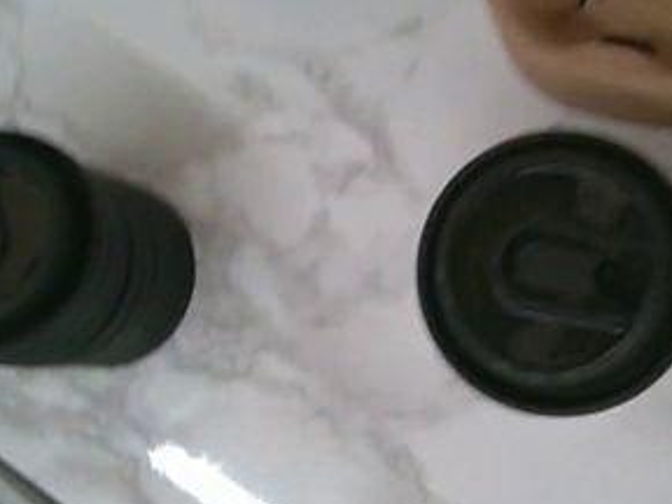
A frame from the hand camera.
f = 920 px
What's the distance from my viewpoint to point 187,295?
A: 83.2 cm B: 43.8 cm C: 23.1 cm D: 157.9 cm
B
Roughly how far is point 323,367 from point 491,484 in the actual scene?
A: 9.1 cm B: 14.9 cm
A
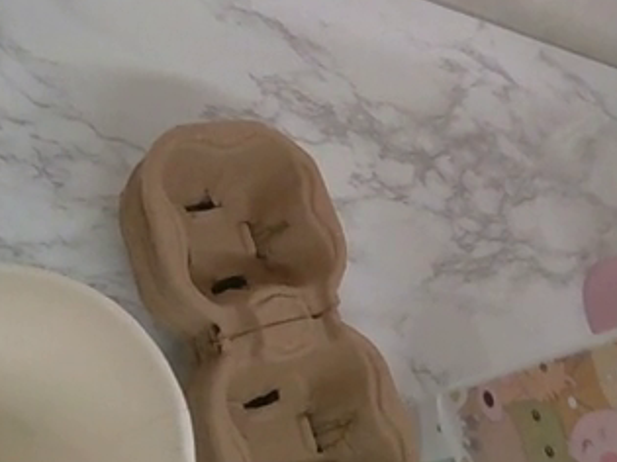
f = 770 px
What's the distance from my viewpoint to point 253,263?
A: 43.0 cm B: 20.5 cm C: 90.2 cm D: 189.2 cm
A
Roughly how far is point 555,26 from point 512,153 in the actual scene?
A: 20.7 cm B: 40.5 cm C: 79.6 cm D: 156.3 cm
A
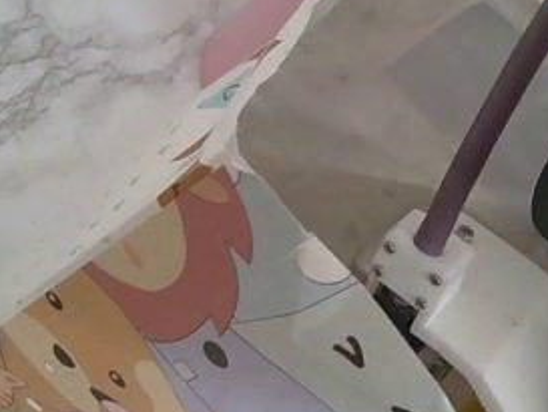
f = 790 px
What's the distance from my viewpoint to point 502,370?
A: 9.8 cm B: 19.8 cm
B
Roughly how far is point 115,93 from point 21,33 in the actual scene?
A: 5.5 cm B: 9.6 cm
A
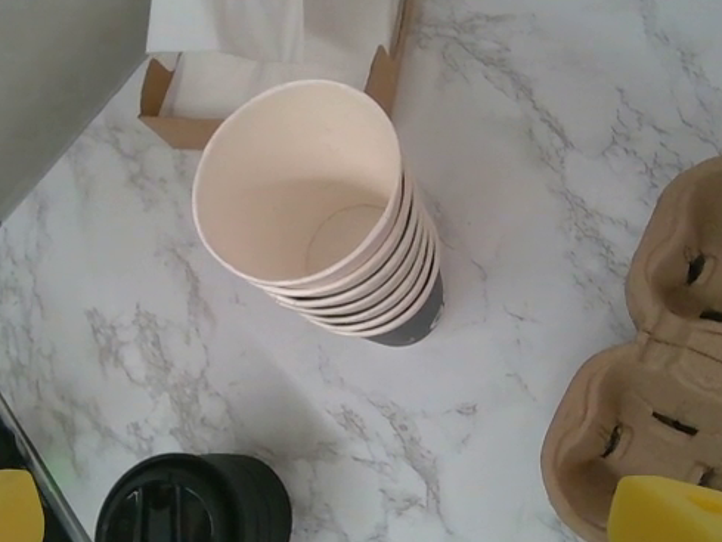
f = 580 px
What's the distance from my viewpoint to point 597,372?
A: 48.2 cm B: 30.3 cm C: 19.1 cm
B
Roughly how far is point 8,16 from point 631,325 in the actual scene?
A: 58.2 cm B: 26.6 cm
A
